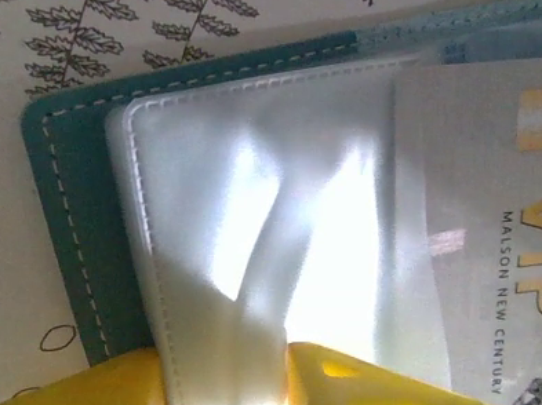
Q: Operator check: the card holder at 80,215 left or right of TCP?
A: Left.
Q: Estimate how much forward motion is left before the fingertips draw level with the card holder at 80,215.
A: 0.006 m.
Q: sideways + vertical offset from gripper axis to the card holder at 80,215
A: Left: 0.024 m and up: 0.028 m.
